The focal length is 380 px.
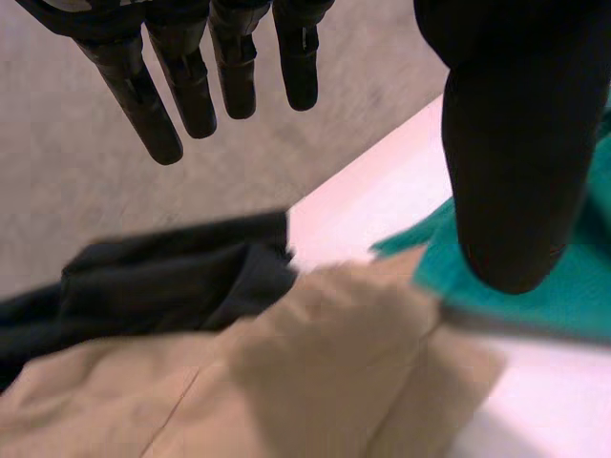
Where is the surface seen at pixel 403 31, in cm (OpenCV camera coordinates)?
(17.7, -36.7, 68.1)

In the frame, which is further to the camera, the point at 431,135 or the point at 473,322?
the point at 431,135

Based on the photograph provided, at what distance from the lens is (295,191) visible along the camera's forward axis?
2.120ft

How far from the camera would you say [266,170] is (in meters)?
0.622

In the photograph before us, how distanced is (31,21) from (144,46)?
13.3 cm

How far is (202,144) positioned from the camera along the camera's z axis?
578 millimetres

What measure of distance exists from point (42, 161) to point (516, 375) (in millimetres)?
586

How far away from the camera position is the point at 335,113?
2.145 feet

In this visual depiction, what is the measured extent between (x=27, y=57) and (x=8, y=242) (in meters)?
0.245

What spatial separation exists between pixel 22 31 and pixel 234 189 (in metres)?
0.337

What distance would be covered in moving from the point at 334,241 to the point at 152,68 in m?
0.376

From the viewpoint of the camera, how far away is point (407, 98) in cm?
70.3

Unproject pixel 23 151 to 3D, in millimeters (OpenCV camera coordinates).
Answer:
(-376, -108, 494)

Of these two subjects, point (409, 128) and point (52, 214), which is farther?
point (409, 128)

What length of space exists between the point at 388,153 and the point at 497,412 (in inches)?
18.58

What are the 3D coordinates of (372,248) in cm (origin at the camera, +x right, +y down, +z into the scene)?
(6.1, 1.5, 34.2)

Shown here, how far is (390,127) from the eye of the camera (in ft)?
2.293

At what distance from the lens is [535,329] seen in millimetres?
184

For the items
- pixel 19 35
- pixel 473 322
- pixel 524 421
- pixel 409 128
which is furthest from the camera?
pixel 409 128

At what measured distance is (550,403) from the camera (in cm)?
15.5

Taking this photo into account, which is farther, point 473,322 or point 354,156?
point 354,156

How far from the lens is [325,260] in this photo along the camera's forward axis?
1.249 feet

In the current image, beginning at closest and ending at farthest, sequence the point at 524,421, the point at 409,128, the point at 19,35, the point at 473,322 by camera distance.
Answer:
the point at 524,421 < the point at 473,322 < the point at 19,35 < the point at 409,128
